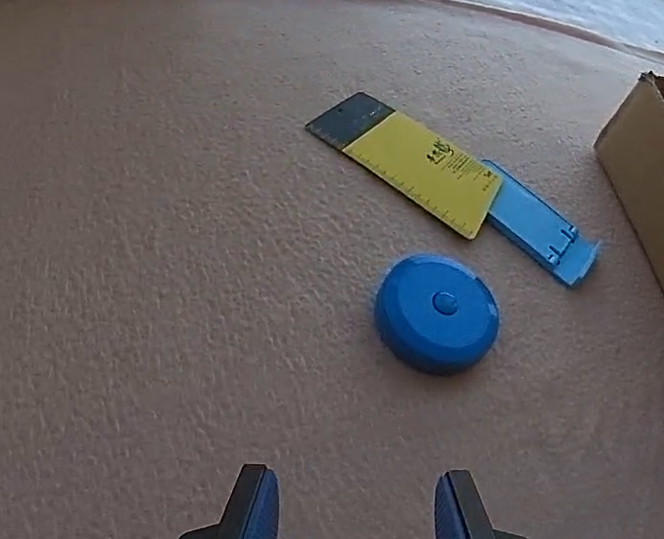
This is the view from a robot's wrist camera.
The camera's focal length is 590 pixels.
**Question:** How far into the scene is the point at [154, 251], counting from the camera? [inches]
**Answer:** 8.9 in

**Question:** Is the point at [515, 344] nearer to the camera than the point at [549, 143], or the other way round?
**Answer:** The point at [515, 344]

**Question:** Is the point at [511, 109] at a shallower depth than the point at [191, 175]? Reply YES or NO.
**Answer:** NO

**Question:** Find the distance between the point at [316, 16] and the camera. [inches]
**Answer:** 14.0 in

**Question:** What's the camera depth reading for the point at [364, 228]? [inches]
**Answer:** 10.1 in

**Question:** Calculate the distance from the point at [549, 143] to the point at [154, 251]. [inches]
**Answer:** 9.4 in

